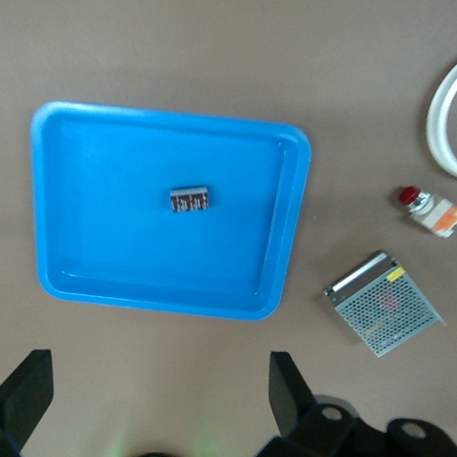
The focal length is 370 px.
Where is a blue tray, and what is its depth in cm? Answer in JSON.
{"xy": [114, 247], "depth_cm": 51.4}
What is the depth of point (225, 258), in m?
0.51
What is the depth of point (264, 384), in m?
0.59
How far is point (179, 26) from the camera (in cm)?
41.9
